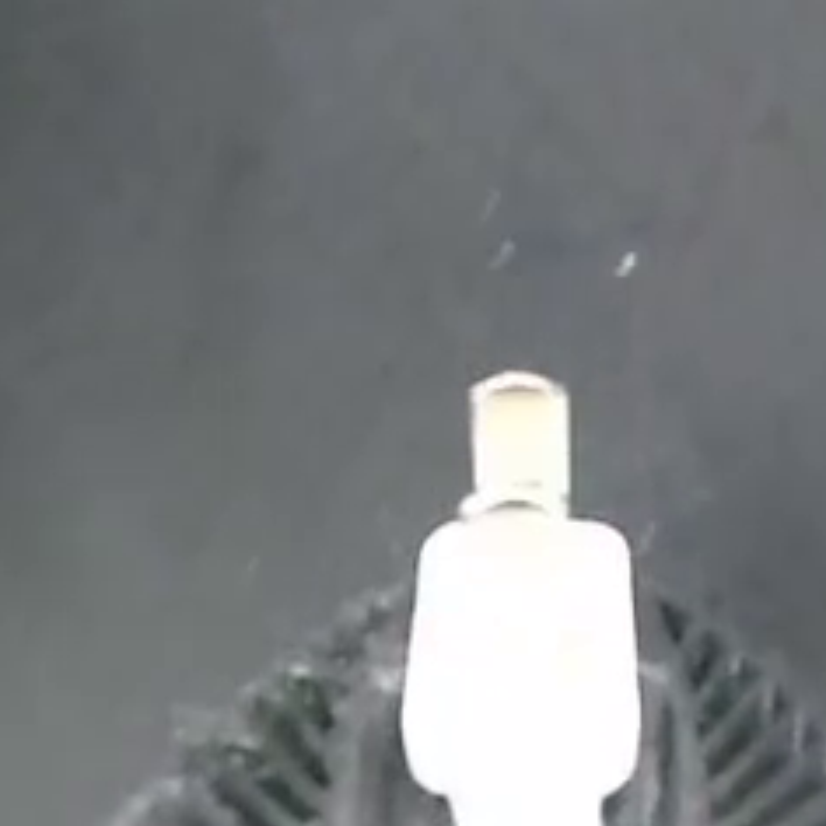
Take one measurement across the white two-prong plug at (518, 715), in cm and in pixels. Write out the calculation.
Actual size ≈ 1.7 cm
Edges: (400, 715), (638, 715)
Size in the image = 638 - 400 = 238 px
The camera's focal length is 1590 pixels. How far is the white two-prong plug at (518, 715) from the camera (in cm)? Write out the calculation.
Depth = focal length × actual size / size in the image = 1590 × 1.7 / 238 = 11.4 cm
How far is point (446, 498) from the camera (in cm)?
16.1
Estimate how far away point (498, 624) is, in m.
0.114
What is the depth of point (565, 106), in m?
0.153
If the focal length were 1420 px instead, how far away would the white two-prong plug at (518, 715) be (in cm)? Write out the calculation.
Depth = focal length × actual size / size in the image = 1420 × 1.7 / 238 = 10.1 cm
